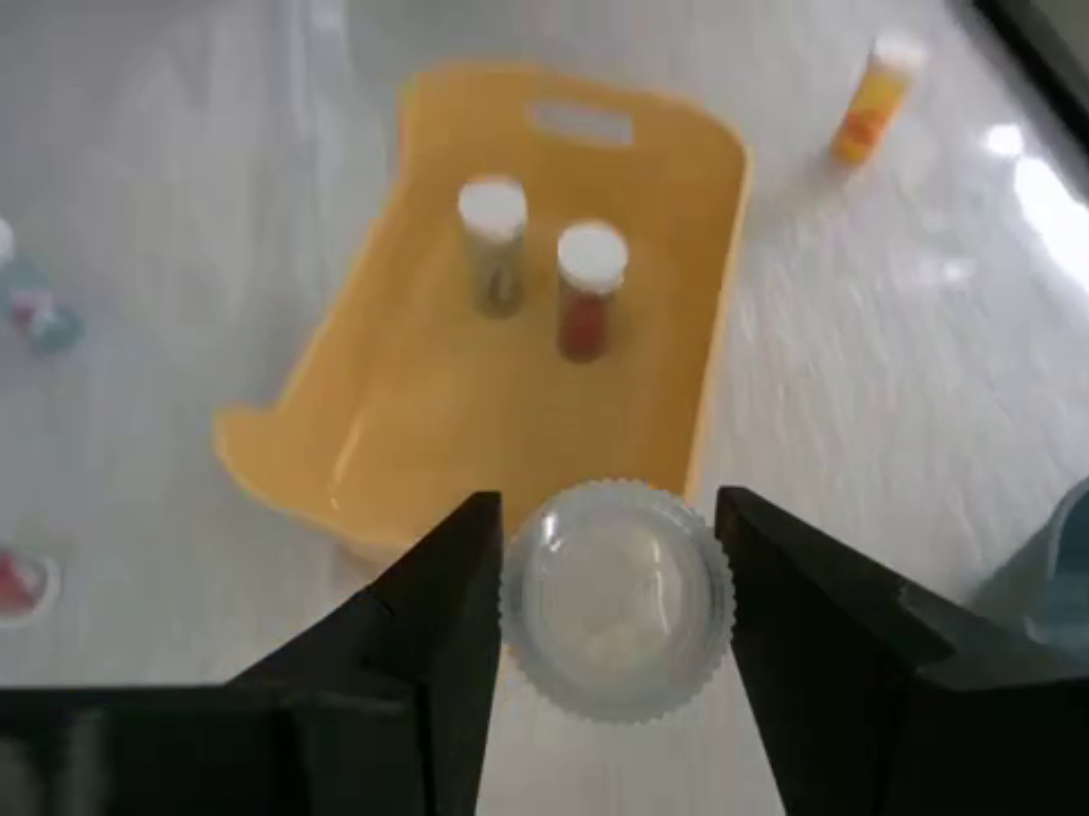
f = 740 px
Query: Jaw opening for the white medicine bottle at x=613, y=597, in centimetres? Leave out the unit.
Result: 2.8
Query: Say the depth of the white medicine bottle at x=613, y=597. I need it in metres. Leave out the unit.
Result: 0.088
